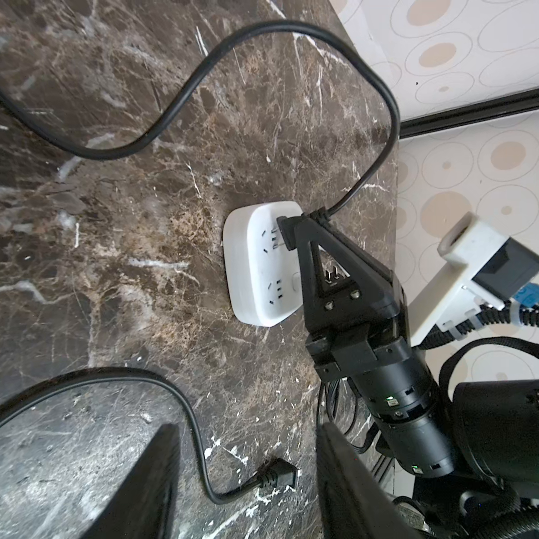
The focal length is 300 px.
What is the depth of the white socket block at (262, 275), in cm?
23.4
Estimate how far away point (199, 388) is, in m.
0.233
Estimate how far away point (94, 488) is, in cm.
17.2
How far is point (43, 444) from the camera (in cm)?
15.1
